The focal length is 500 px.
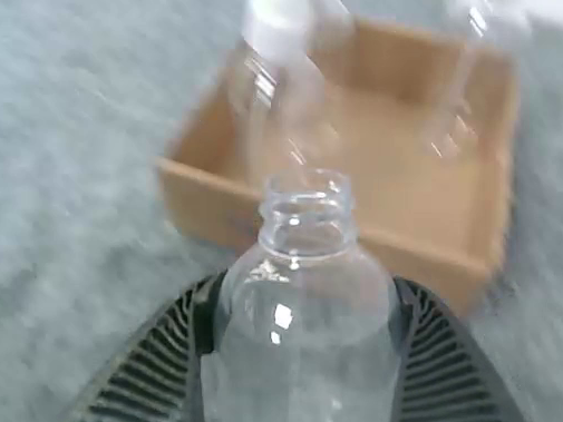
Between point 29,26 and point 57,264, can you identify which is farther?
point 29,26

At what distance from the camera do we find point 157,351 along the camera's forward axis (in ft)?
0.328

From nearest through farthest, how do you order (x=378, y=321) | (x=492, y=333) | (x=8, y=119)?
(x=378, y=321) < (x=492, y=333) < (x=8, y=119)

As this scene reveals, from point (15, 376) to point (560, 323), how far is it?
0.243 metres

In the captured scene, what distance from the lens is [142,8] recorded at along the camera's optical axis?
37.8cm

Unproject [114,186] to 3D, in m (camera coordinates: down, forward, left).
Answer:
(-0.013, 0.279, 0.090)

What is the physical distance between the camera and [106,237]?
0.262m

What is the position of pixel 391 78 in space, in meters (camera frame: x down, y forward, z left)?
(-0.082, 0.305, -0.068)

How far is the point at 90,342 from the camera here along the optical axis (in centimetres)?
23.3

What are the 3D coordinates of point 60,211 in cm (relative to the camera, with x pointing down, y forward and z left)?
(0.0, 27.3, 11.5)

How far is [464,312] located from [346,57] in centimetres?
17.4

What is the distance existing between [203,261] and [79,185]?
3.36 inches

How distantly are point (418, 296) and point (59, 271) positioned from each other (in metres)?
0.196

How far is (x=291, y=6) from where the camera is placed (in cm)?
17.8

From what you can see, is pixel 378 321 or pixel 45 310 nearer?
pixel 378 321

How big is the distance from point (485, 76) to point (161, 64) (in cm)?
20.7

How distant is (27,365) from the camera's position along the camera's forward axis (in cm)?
23.0

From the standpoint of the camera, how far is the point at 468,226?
0.260 meters

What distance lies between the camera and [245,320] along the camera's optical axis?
4.66 inches

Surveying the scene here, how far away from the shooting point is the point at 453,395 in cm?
8.6

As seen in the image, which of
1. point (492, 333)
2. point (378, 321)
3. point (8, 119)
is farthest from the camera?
point (8, 119)

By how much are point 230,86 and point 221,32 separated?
3.63 inches
